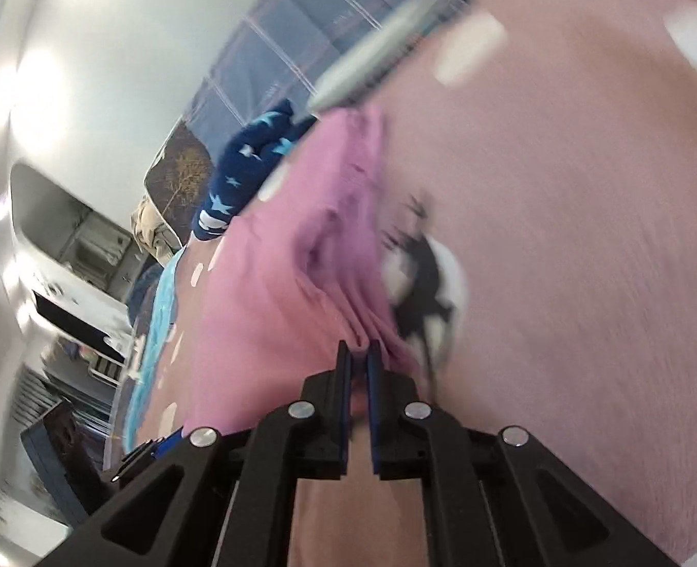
What is the direct line distance between the point at 386,59 and the point at 449,381 in millimeters? Number only. -> 302
Let me know the depth of the point at 183,498. Answer in millimeters. Number only. -> 51
Where along the depth axis is the point at 530,287, counting from the camera in millimeters? Number only. -> 92
If I drew a straight line from the point at 398,140 to the point at 366,190, how long would it be in millimeters? Number only. -> 45
In this picture, how far from the camera is the point at 366,190 in millimeters? Number only. -> 193
i need the depth for the point at 398,140
Answer in millimeters. Number only. -> 198
